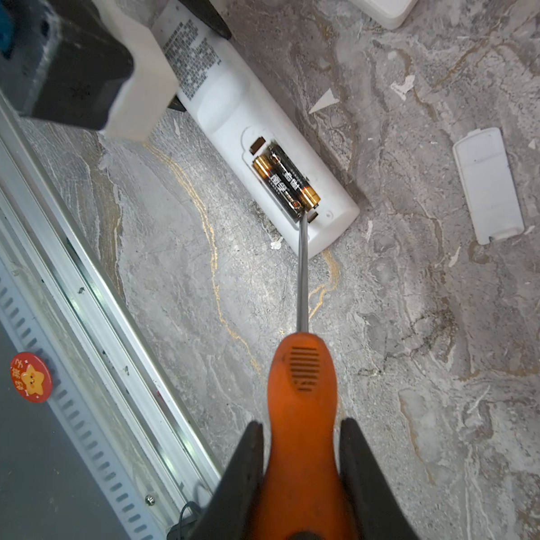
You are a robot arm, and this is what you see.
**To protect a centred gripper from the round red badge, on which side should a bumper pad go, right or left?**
left

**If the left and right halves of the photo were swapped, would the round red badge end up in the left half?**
no

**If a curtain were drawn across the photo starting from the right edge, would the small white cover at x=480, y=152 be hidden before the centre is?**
yes

